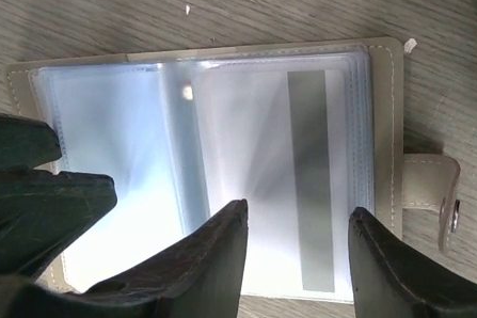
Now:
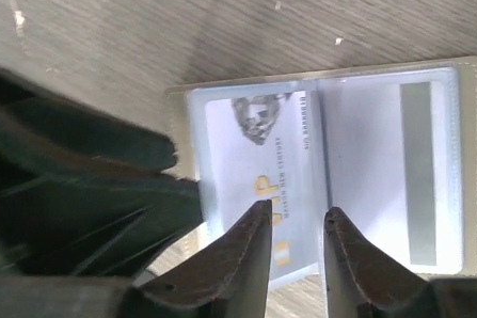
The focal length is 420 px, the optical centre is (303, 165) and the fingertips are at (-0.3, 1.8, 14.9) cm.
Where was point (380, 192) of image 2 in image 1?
[266, 210]
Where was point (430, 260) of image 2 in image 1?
[328, 287]
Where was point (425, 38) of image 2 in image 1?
out of view
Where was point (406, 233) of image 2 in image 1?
[298, 257]
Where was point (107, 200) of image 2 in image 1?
out of view
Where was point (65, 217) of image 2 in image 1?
out of view
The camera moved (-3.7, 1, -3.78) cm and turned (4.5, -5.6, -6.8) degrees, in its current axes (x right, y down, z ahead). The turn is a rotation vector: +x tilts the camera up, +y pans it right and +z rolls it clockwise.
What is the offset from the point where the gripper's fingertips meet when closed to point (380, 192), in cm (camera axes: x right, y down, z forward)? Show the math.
In image 1: (266, 210)
Lens distortion: small
Corrected for the turn = (266, 210) rotated by (-4.5, 5.6, 6.8) degrees = (300, 241)
Parallax in x = 300 − 380 = -80 px
Pixels from centre = 300 − 303 = -3 px
Depth = (focal length × move right − pixels from centre × move ahead) / parallax = (420 × (-3.7) − (-3) × (-3.78)) / (-80) = (-1554 − 11.34) / (-80) = -1565.34 / (-80) = 19.6 cm
Right of the camera = (x − centre x) × depth / focal length = (380 − 303) × 19.6 / 420 = 3.6 cm
Down from the camera = (y − centre y) × depth / focal length = (192 − 165) × 19.6 / 420 = 1.3 cm
Offset = (right, down, depth) − fingertips = (3.6, 1.3, 19.6) − (-0.3, 1.8, 14.9) = (3.9, -0.5, 4.7) cm
Between the fingers? no
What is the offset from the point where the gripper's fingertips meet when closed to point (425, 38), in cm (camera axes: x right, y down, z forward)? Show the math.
In image 1: out of view, so can't triangulate
Depth ≈ 18.4 cm
Right of the camera = (x − centre x) × depth / focal length = (425 − 303) × 18.4 / 420 = 5.3 cm
Down from the camera = (y − centre y) × depth / focal length = (38 − 165) × 18.4 / 420 = -5.6 cm
Offset = (right, down, depth) − fingertips = (5.3, -5.6, 18.4) − (-0.3, 1.8, 14.9) = (5.6, -7.4, 3.5) cm
Between the fingers? no
